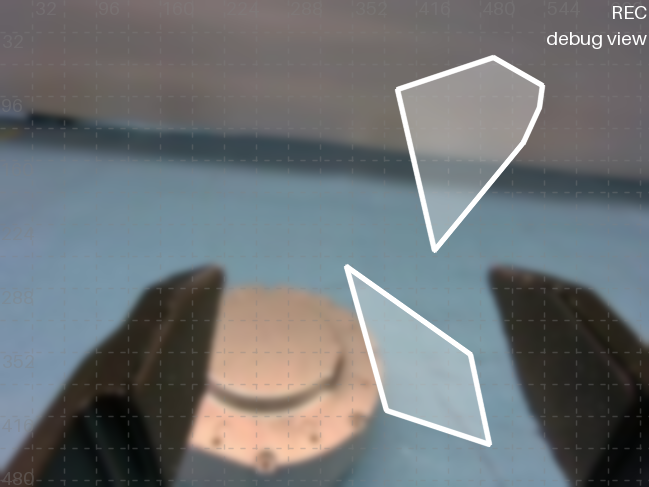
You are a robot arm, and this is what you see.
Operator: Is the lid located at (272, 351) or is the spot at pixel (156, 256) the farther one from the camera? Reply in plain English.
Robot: It would be the spot at pixel (156, 256).
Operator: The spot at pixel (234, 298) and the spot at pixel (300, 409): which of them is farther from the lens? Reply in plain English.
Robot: the spot at pixel (234, 298)
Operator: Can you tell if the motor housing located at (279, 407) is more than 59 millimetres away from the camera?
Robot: yep
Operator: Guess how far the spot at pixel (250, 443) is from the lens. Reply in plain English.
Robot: Its depth is about 132 millimetres.
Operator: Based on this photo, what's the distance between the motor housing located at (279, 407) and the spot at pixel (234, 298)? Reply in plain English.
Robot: The distance is about 61 millimetres.
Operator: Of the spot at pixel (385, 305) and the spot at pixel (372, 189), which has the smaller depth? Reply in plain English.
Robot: Going with the spot at pixel (385, 305).
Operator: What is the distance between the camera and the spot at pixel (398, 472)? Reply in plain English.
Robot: Estimated at 175 millimetres.
